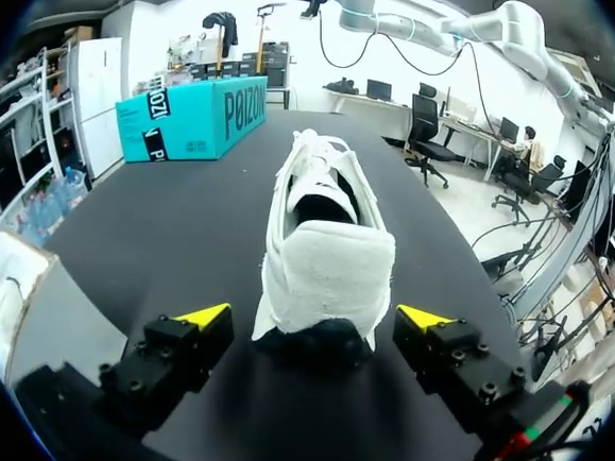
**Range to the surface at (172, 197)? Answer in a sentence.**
In camera coordinates, the surface at (172, 197) has a depth of 29.6 centimeters.

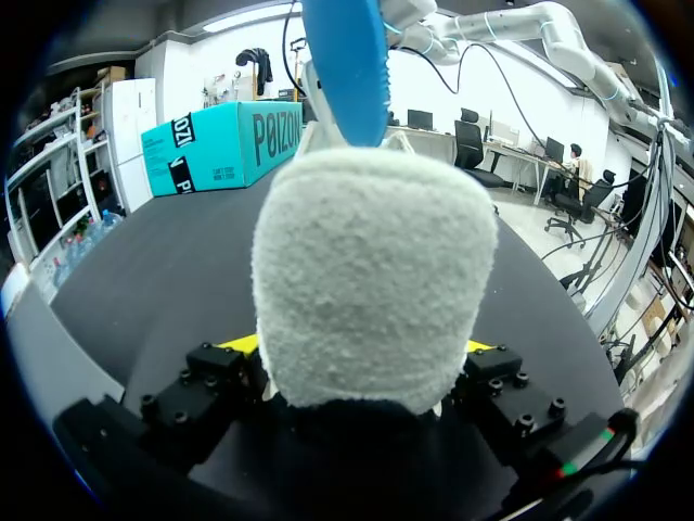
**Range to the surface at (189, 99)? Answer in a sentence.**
In camera coordinates, the surface at (189, 99) has a depth of 213.0 centimeters.

